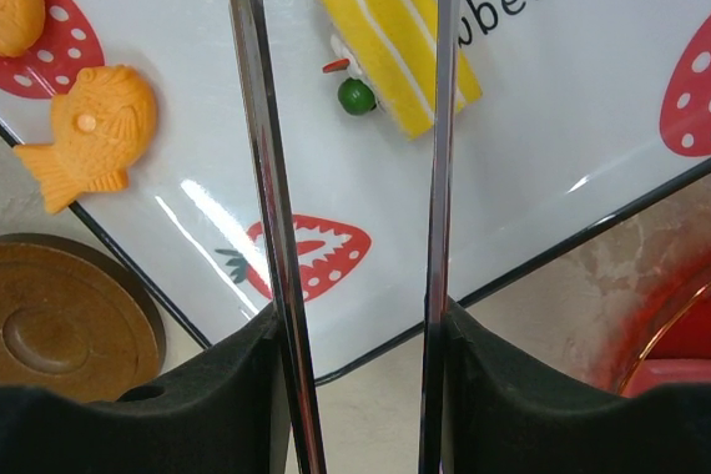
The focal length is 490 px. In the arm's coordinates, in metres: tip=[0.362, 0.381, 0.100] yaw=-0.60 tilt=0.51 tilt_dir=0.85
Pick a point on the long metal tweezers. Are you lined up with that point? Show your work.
Long metal tweezers: at (296, 309)
Going straight down, the gripper lands at: (352, 214)
Gap right in the image: about -0.018 m
Gap up in the image: about 0.009 m (measured parallel to the ground, though from here the point appears below the landing spot)
Image right, in the arm's axes = (cos(yaw), sin(yaw)) = (cos(-0.60), sin(-0.60)) = (0.825, -0.565)
Image up, in the arm's axes = (-sin(yaw), cos(yaw)) = (0.565, 0.825)
Move = gap right * image right + gap up * image up = -0.018 * (0.825, -0.565) + 0.009 * (0.565, 0.825) = (-0.010, 0.018) m
New position = tip + move = (0.362, 0.381) + (-0.010, 0.018) = (0.352, 0.399) m
Distance to move = sqrt((-0.010)^2 + 0.018^2) = 0.021 m
Lined up (within 0.02 m)? 0.021 >= 0.02, so no
